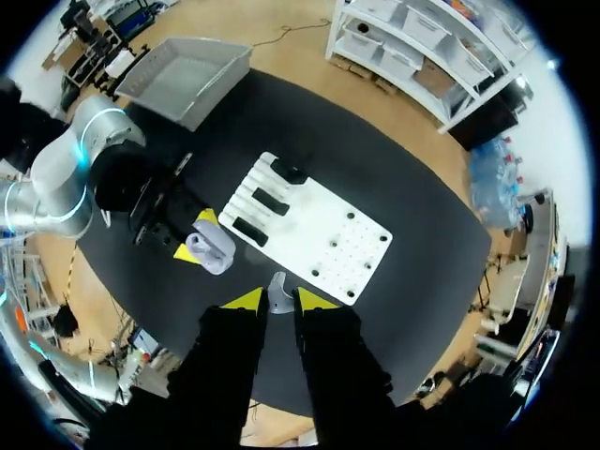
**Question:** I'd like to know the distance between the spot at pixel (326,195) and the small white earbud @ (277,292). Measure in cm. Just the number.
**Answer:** 27.5

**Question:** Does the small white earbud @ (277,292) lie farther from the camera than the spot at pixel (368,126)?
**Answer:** no

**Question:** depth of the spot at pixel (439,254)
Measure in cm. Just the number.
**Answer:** 34.9

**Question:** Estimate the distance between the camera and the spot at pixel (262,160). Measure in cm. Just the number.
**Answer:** 35.5

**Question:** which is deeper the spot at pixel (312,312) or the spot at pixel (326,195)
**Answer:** spot at pixel (326,195)

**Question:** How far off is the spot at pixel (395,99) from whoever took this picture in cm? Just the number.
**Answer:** 121.3

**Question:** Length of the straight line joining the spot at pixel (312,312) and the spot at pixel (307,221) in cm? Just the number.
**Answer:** 26.2

